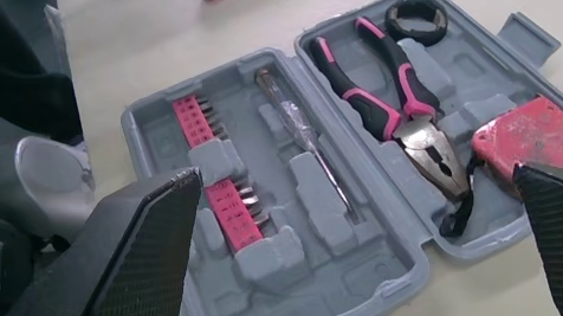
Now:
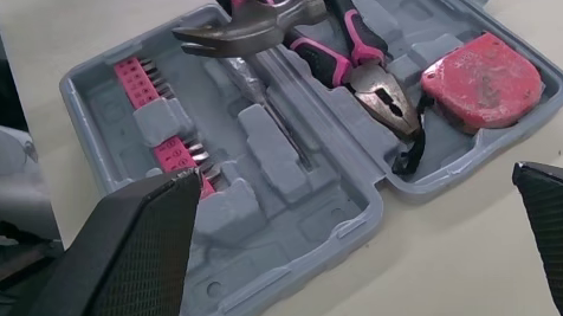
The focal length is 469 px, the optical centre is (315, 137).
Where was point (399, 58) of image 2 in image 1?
[450, 115]
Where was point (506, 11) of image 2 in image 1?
[559, 74]
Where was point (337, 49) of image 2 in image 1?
[389, 102]
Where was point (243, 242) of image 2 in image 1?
[287, 290]
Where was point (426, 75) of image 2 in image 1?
[477, 135]
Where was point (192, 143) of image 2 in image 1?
[242, 186]
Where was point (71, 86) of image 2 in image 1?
[132, 121]
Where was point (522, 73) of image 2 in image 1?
out of view
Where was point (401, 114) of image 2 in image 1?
[450, 173]
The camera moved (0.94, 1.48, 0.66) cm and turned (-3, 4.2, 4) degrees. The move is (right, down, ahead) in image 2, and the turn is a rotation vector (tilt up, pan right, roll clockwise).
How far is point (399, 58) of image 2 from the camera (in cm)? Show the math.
Same point in image 1: (450, 115)
Lens distortion: small
Corrected for the turn = (450, 115) rotated by (3, -4.2, -4) degrees = (411, 83)
Disparity in y = 83 − 58 = 25 px
Pixels from centre = 83 − 137 = -54 px
Depth = (focal length × move down − pixels from centre × move ahead) / disparity = (469 × 1.48 − (-54) × 0.66) / 25 = (694.12 − (-35.64)) / 25 = 729.76 / 25 = 29.2 cm
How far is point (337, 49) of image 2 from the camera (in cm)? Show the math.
Same point in image 1: (389, 102)
Lens distortion: small
Corrected for the turn = (389, 102) rotated by (3, -4.2, -4) degrees = (351, 74)
Disparity in y = 74 − 49 = 25 px
Pixels from centre = 74 − 137 = -63 px
Depth = (focal length × move down − pixels from centre × move ahead) / disparity = (469 × 1.48 − (-63) × 0.66) / 25 = (694.12 − (-41.58)) / 25 = 735.7 / 25 = 29.4 cm
